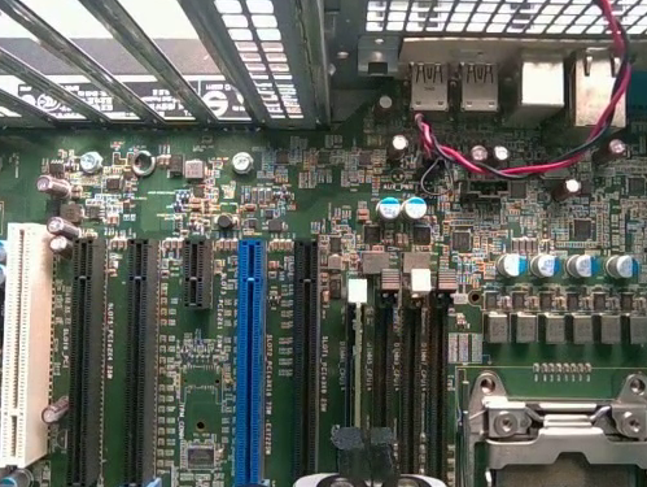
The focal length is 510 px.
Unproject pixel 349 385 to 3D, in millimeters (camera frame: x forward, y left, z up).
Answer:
(188, -10, -52)

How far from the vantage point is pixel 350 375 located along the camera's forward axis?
0.614 ft

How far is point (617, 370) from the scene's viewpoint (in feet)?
0.615

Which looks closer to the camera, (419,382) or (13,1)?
(13,1)

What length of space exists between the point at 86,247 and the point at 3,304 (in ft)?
0.130

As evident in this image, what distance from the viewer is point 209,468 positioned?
0.629ft

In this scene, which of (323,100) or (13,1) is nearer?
(13,1)

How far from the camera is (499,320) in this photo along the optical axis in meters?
0.185

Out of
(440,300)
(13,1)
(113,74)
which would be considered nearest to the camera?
(13,1)

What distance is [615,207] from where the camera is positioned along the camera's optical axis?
19.1 centimetres

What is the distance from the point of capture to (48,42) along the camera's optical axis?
0.126 m

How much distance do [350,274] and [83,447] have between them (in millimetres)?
115

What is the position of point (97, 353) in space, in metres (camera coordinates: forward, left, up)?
(0.191, 0.083, -0.041)

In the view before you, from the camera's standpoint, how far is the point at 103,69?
5.77 inches

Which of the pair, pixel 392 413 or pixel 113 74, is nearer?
pixel 113 74

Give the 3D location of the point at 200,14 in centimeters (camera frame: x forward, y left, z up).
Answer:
(10.8, 2.6, 4.8)

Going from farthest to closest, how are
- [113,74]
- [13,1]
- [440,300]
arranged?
[440,300], [113,74], [13,1]

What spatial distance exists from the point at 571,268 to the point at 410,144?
7.6 cm

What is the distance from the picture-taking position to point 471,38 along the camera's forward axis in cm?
16.2

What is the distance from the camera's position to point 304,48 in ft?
0.411

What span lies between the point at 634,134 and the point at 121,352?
0.214 m

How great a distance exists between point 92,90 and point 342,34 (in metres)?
0.087

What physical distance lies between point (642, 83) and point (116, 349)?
219 mm
